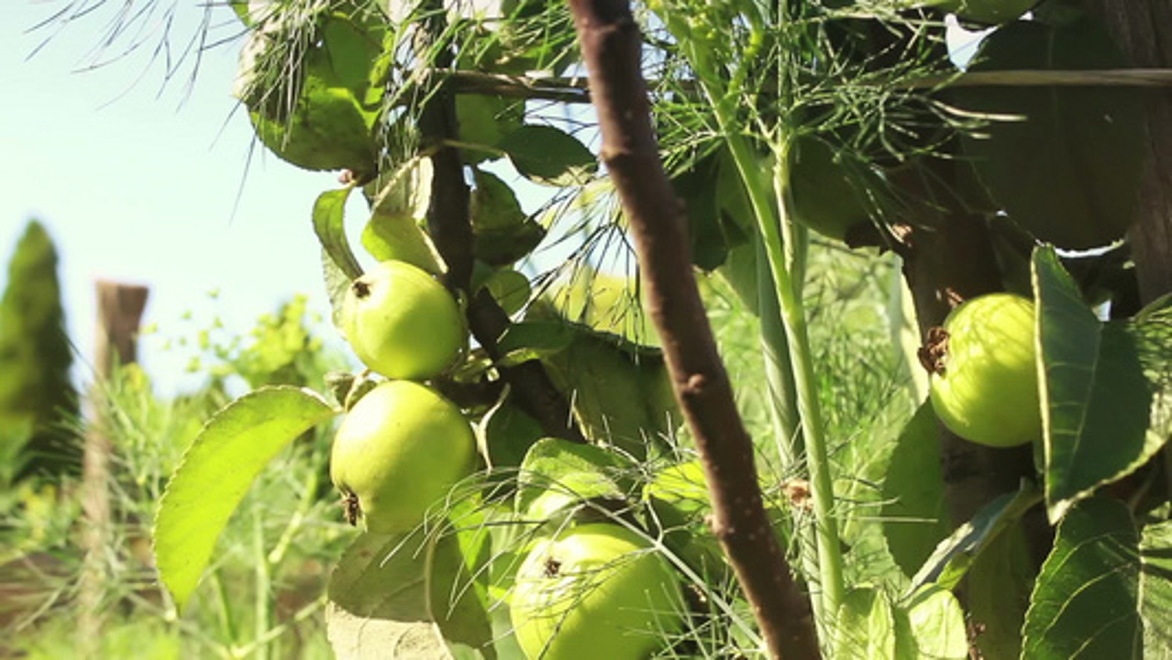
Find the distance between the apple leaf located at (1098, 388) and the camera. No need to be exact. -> 0.71 m
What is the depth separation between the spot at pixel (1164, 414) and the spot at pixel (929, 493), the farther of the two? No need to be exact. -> 0.20 m
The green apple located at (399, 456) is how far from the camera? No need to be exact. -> 0.82 m
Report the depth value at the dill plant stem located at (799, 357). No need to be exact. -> 0.73 m
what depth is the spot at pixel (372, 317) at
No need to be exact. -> 0.84 m
